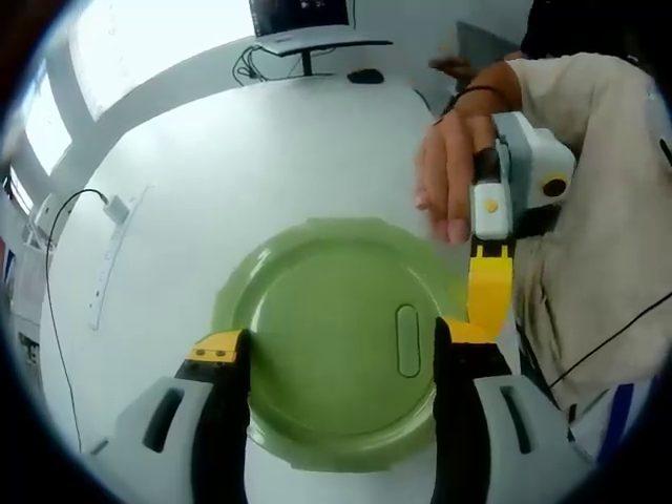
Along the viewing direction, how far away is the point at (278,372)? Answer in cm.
The camera is 10.4 centimeters from the point at (278,372).
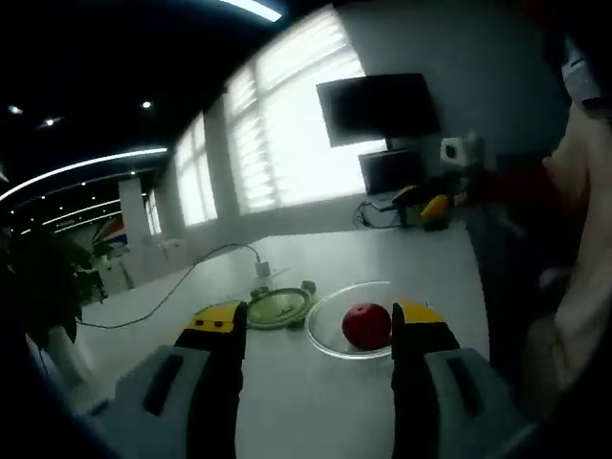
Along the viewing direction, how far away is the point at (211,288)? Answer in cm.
The camera is 58.6 centimeters from the point at (211,288).
